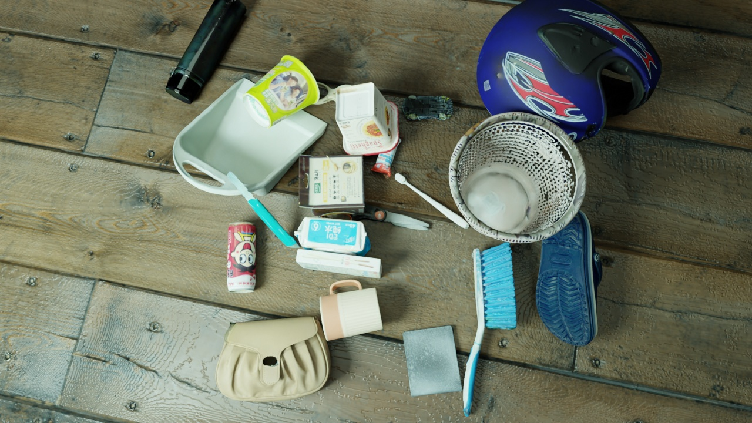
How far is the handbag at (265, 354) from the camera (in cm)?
98.2
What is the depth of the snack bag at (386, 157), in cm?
109.9
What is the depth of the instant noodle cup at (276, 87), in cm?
107.4
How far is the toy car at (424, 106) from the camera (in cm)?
111.4
